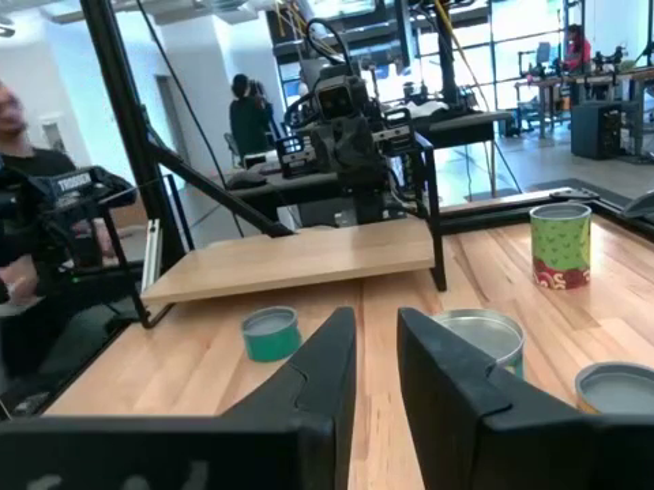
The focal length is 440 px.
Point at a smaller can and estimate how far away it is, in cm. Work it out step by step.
Pixel: (557, 219)
Endpoints: (560, 203), (560, 289)
Apparent size = 289 - 203 = 86 px
Real size ≈ 10.3 cm
Depth = focal length × real size / apparent size = 440 × 10.3 / 86 = 52.7 cm
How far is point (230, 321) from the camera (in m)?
0.576
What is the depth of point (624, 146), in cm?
473.5
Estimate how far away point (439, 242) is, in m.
0.543
